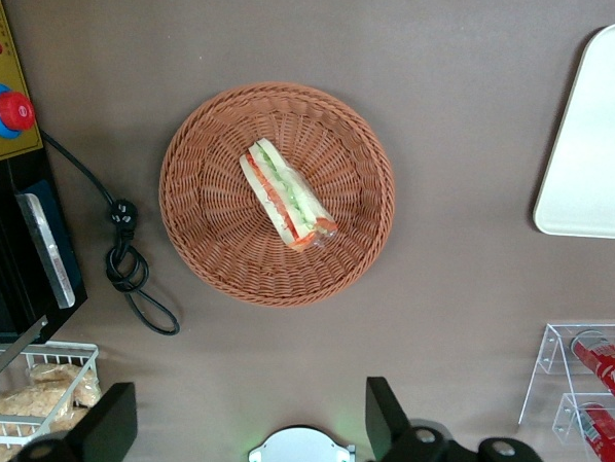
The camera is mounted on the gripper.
How much distance separates the camera from the spot at pixel x=404, y=5, in centimetres? Just the number. Answer: 46.9
I'm trying to figure out how much farther back the spot at pixel x=176, y=279 is than the spot at pixel x=12, y=264. Any idea, in centimetres? Just the number. Answer: 15.7
How far would I have to move to get from the spot at pixel x=391, y=261 to the spot at pixel x=176, y=279 in a straight line, in centimetres? Just the number. Answer: 32.3
In this picture, how far from the camera is the spot at pixel x=583, y=398, in centimetres? Just the number. Answer: 66.2
Calculate the distance from the spot at pixel x=583, y=398 to the spot at pixel x=182, y=27. [centimetres] Just the number. Answer: 83.0
